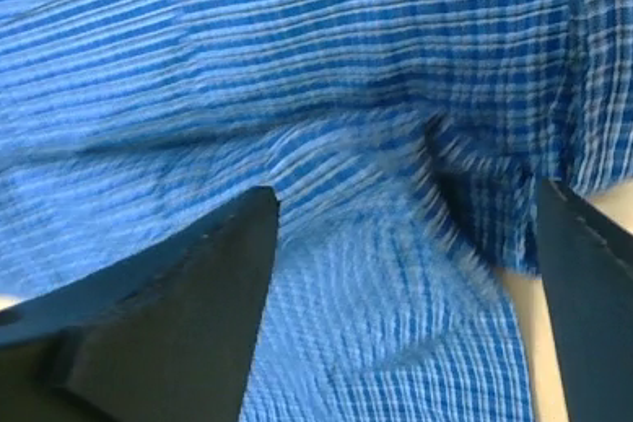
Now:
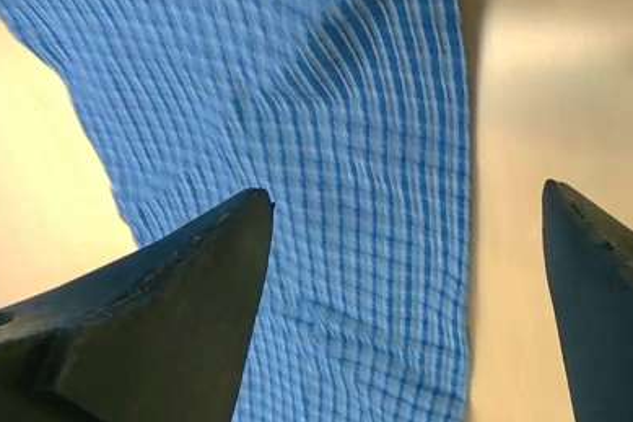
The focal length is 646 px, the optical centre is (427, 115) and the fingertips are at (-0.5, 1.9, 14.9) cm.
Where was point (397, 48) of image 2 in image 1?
[466, 338]
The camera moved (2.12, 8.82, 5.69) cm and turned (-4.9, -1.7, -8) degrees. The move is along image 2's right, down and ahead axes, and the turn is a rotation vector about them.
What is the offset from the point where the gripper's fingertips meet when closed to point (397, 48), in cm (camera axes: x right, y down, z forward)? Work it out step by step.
Same point in image 1: (466, 338)
Lens distortion: small
Corrected for the turn = (466, 338) rotated by (4.9, 1.7, 8) degrees = (457, 283)
Shift in y = 283 − 48 = 235 px
Pixels from centre = 283 − 115 = 168 px
Depth = (focal length × move down − pixels from centre × move ahead) / shift = (646 × 8.82 − 168 × 5.69) / 235 = (5697.72 − 955.92) / 235 = 4741.8 / 235 = 20.2 cm
Right of the camera = (x − centre x) × depth / focal length = (397 − 427) × 20.2 / 646 = -0.9 cm
Down from the camera = (y − centre y) × depth / focal length = (48 − 115) × 20.2 / 646 = -2.1 cm
Offset = (right, down, depth) − fingertips = (-0.9, -2.1, 20.2) − (-0.5, 1.9, 14.9) = (-0.4, -4.0, 5.3) cm
Would the fingertips close on that exact spot? no
